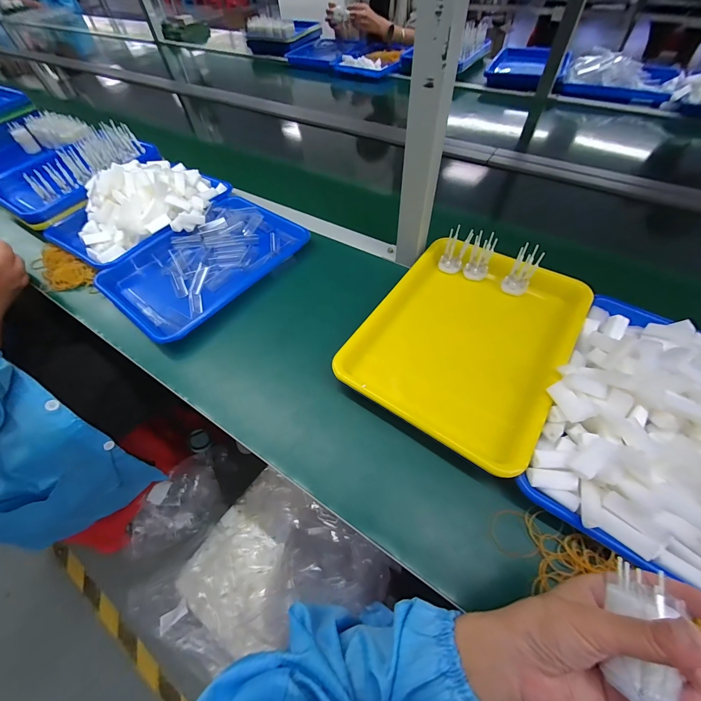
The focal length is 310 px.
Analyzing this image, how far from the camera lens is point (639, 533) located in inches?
11.17

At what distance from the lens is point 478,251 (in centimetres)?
49.4

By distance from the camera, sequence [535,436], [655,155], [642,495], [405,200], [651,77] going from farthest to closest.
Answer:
[655,155]
[651,77]
[405,200]
[535,436]
[642,495]

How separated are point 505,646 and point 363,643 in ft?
0.373

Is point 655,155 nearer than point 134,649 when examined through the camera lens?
No

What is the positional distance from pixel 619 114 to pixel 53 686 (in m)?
2.781

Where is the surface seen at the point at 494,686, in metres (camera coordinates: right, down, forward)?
(0.099, 0.231, 0.211)

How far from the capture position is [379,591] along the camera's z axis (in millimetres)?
538

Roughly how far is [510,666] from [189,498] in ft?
3.256

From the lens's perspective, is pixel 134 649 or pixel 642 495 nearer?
pixel 642 495

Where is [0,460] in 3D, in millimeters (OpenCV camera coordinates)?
(-602, 190, 530)

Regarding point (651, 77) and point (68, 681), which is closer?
point (68, 681)

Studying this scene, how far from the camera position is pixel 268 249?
60.2 centimetres

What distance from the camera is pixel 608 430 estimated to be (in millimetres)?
336

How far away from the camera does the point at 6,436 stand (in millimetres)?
534

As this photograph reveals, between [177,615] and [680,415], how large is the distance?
1.070 meters

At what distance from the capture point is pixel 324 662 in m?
0.248

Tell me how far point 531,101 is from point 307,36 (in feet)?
3.960

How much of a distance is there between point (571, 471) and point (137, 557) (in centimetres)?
117.3

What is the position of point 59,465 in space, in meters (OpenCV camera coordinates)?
(-0.580, 0.229, 0.614)

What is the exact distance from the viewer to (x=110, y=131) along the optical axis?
30.49 inches

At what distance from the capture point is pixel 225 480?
1016 mm

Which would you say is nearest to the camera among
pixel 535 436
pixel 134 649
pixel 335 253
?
pixel 535 436
